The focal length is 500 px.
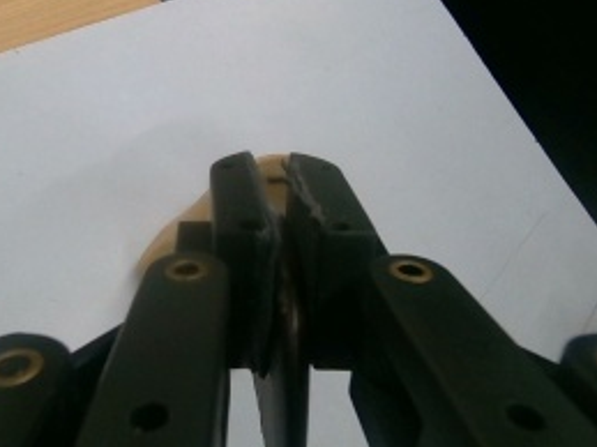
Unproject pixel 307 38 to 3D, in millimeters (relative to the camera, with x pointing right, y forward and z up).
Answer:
(5, 382, 138)

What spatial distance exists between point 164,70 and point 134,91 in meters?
0.027

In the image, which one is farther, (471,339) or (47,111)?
(47,111)

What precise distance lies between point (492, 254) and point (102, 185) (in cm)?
30.8

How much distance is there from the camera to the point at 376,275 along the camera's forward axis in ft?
0.267

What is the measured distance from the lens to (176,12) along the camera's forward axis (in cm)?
32.0

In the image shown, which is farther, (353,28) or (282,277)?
(353,28)

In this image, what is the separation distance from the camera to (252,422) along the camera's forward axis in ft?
0.853

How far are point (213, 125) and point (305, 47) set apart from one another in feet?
0.369

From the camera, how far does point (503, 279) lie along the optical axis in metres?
0.418

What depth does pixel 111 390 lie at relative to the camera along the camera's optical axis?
54 millimetres

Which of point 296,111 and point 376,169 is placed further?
point 376,169

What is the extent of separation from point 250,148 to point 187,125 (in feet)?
0.140

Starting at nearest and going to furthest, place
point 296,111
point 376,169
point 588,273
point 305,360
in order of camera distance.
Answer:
point 305,360 → point 296,111 → point 376,169 → point 588,273

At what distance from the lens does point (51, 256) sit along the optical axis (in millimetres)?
230

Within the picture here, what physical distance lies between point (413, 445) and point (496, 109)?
0.472m

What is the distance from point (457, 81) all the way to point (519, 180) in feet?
0.344

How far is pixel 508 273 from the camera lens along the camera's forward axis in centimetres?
42.4

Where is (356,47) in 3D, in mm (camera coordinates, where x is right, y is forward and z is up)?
(44, 409, 139)

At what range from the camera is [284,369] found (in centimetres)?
8.8

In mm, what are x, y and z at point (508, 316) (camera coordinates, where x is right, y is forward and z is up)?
(161, 407, -73)

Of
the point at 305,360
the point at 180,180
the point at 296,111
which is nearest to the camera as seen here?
the point at 305,360

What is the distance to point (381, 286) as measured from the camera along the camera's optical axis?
7.8 cm
